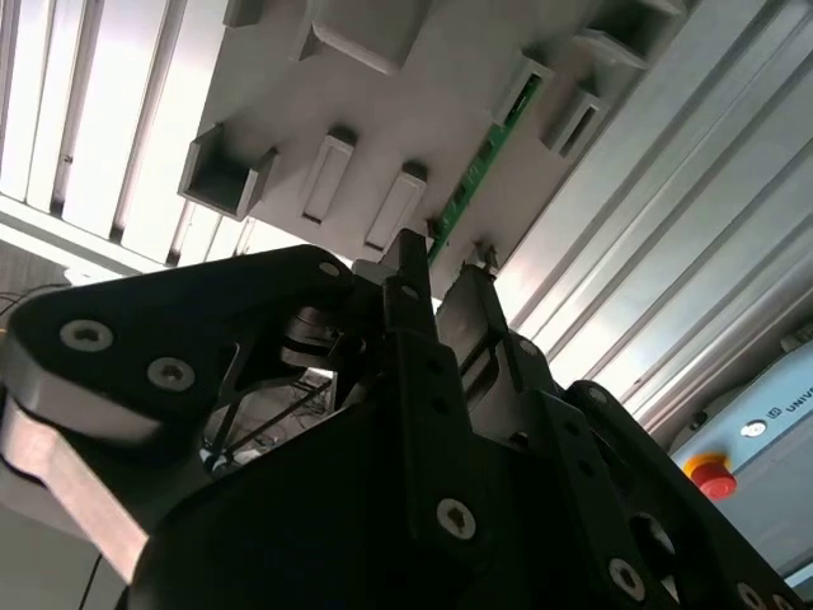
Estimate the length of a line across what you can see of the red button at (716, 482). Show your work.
Real size ≈ 3.1 cm
Edge pixels: (702, 465), (729, 496)
Size in the image = √((729 − 702)² + (496 − 465)²) = 41 px
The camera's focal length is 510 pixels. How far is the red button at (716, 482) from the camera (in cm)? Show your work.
Depth = focal length × real size ÷ size in the image = 510 × 3.1 ÷ 41 = 38.6 cm
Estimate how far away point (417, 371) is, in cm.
8.9
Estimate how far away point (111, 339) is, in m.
0.073
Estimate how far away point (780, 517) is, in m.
0.438
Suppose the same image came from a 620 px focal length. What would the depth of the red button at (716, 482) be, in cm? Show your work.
Depth = focal length × real size ÷ size in the image = 620 × 3.1 ÷ 41 = 46.9 cm
